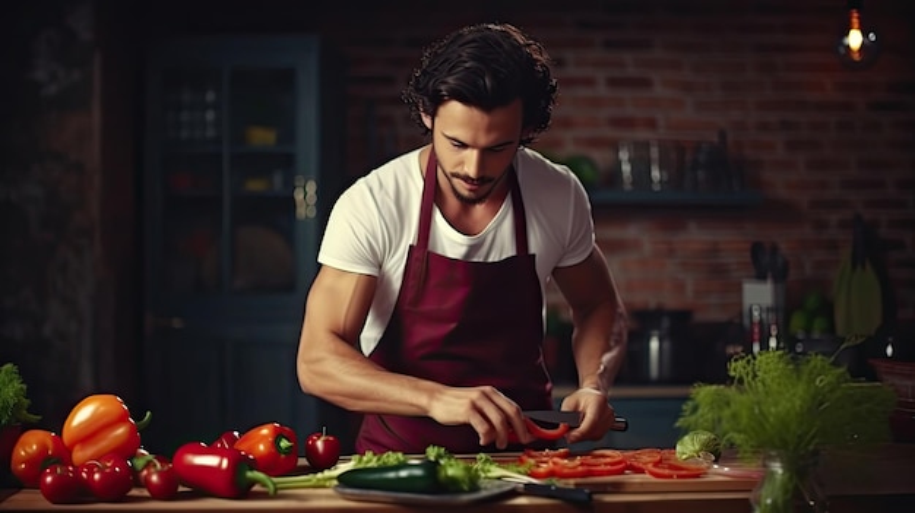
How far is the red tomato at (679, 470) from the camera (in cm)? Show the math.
Edges: (644, 471), (706, 471)
Physical size ≈ 10.8 cm
Size in the image = 706 - 644 = 62 px
Focal length ≈ 1340 px
Depth = focal length · physical size / size in the image = 1340 · 10.8 / 62 = 233.4 cm
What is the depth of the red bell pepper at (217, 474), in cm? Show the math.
Edges: (171, 463), (272, 481)
Physical size ≈ 17.0 cm
Size in the image = √((272 - 171)² + (481 - 463)²) = 103 px
Depth = focal length · physical size / size in the image = 1340 · 17.0 / 103 = 221.2 cm
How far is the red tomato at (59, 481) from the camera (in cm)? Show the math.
Edges: (39, 484), (83, 484)
Physical size ≈ 7.2 cm
Size in the image = 83 - 39 = 44 px
Depth = focal length · physical size / size in the image = 1340 · 7.2 / 44 = 219.3 cm
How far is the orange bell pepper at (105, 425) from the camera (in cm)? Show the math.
Edges: (62, 426), (145, 426)
Physical size ≈ 14.7 cm
Size in the image = 145 - 62 = 83 px
Depth = focal length · physical size / size in the image = 1340 · 14.7 / 83 = 237.3 cm
